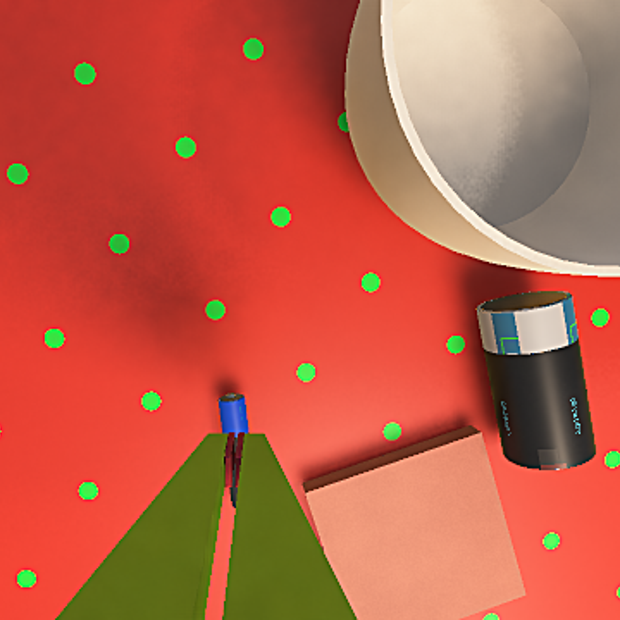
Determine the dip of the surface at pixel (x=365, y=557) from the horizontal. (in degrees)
0

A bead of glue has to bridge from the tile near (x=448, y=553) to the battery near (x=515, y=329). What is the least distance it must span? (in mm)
6

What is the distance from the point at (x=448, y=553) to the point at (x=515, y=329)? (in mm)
99

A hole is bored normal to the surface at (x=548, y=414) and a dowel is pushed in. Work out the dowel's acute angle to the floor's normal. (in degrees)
21

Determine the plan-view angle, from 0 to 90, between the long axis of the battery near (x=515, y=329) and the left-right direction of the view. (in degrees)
77

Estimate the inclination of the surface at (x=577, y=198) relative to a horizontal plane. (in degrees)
71

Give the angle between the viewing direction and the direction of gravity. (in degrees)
11

